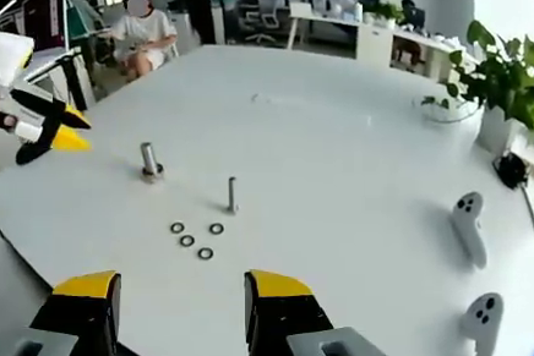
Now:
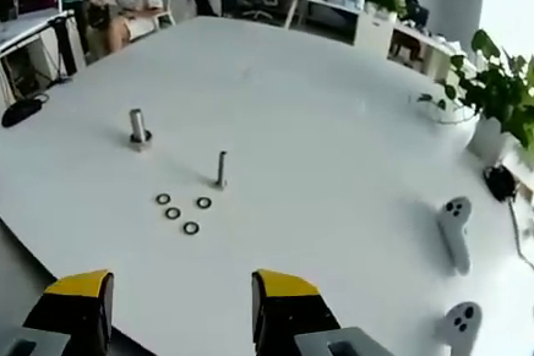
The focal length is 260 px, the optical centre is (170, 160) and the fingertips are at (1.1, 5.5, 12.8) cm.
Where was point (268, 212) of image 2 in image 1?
[280, 232]
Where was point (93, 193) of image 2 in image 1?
[108, 226]
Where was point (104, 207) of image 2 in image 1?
[120, 238]
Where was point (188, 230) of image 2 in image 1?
[202, 256]
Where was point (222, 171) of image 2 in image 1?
[232, 197]
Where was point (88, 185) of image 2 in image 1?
[103, 218]
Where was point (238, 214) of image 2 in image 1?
[250, 236]
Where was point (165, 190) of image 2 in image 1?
[179, 219]
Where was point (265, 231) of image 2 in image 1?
[277, 251]
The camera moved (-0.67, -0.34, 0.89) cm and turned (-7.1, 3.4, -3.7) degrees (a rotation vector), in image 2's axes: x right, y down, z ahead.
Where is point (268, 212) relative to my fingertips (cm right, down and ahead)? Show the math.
In image 1: (280, 232)
Lens distortion: too large to triangulate
Depth by eye ≈ 30.3 cm
Right of the camera ≈ 12.2 cm
Down from the camera ≈ 6.4 cm
Offset = (right, down, depth) - fingertips = (12.2, 6.4, 30.3) - (1.1, 5.5, 12.8) = (11.1, 0.9, 17.5) cm
Between the fingers? no
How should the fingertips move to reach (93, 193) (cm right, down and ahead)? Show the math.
In image 1: (108, 226)
Lens distortion: small
Corrected for the turn = (108, 226) rotated by (7.1, -3.4, 3.7) degrees = (90, 189)
Parallax in y = 189 - 193 = -4 px, too small to triangulate
Depth by eye ≈ 34.8 cm
Right of the camera ≈ -10.7 cm
Down from the camera ≈ 4.6 cm
Offset = (right, down, depth) - fingertips = (-10.7, 4.6, 34.8) - (1.1, 5.5, 12.8) = (-11.8, -0.9, 22.0) cm
Between the fingers? no
